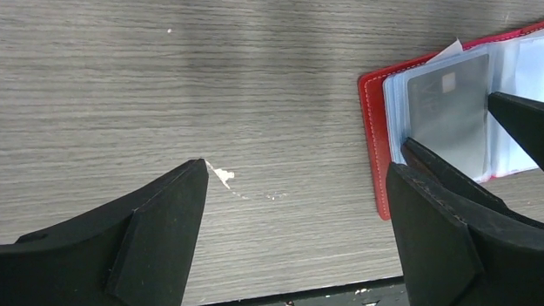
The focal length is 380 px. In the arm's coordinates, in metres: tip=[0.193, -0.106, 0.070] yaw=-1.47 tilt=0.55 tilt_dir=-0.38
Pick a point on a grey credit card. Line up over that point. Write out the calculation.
Grey credit card: at (446, 91)
Going straight down, the gripper lands at: (265, 116)
Offset right in the image ~ 0.103 m
Offset up in the image ~ 0.009 m
Image right, in the arm's axes = (cos(yaw), sin(yaw)) = (cos(-1.47), sin(-1.47)) = (0.101, -0.995)
Image up, in the arm's axes = (-sin(yaw), cos(yaw)) = (0.995, 0.101)
Move = offset right * image right + offset up * image up = 0.103 * (0.101, -0.995) + 0.009 * (0.995, 0.101) = (0.019, -0.102) m
Goal = tip + move = (0.193, -0.106) + (0.019, -0.102) = (0.212, -0.208) m
Distance to move = sqrt(0.019**2 + (-0.102)**2) = 0.104 m
Already lined up (within 0.02 m)? 0.104 >= 0.02, so no
